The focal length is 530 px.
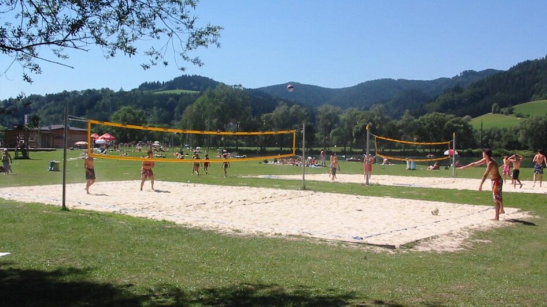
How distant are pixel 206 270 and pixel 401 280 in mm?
2092

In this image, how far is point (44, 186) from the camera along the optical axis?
55.7 ft

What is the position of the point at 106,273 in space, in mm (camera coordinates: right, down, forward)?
(-1750, 1259, 5531)

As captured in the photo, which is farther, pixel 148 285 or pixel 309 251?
pixel 309 251

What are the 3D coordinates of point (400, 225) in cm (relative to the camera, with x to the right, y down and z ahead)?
(234, 134, 970)

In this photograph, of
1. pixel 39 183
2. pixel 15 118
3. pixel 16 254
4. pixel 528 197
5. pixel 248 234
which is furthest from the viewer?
pixel 39 183

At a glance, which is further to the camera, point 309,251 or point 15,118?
point 309,251

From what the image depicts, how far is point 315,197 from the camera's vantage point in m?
14.5

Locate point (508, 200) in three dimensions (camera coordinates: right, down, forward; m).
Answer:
(6.39, 1.28, 14.34)

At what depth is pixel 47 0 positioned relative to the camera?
525 centimetres

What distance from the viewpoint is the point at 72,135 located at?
64.6 m

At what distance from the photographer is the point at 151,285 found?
500 cm

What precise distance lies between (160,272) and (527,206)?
34.5 feet

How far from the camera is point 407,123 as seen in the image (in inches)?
3086

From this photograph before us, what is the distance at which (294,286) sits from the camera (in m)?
5.07

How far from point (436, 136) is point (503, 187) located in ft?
195

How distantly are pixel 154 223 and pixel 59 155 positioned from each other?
36043 mm

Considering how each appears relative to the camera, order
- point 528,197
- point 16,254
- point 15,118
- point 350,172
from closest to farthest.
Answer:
point 15,118, point 16,254, point 528,197, point 350,172

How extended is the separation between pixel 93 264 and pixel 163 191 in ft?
32.5

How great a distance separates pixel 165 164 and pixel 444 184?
22.2 metres

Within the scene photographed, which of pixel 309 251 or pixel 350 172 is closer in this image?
pixel 309 251

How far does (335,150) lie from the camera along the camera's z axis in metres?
79.2

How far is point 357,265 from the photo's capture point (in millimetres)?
6289
